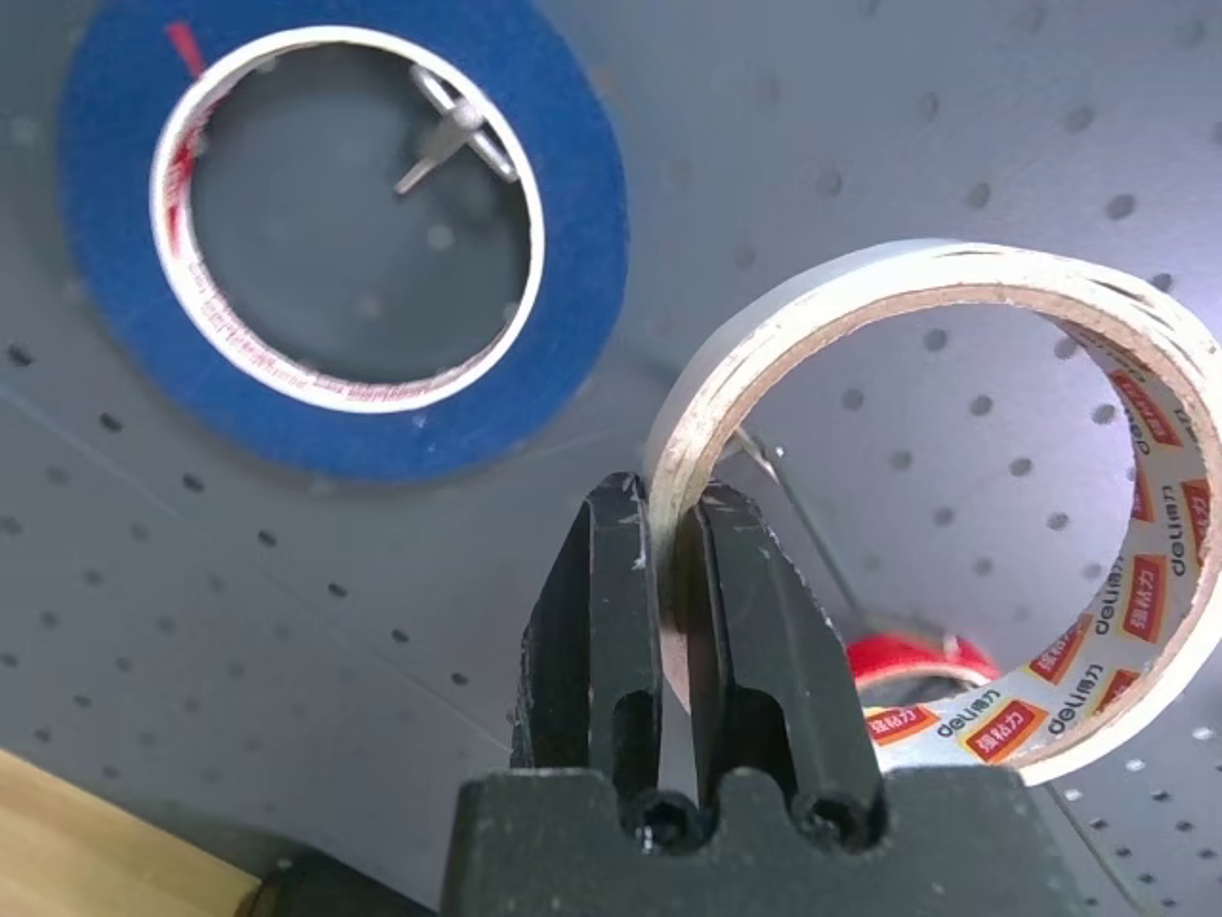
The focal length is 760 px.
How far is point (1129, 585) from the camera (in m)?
0.13
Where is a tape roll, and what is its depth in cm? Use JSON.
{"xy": [128, 77], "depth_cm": 14.6}
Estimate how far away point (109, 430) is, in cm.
19.4
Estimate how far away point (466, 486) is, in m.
0.20
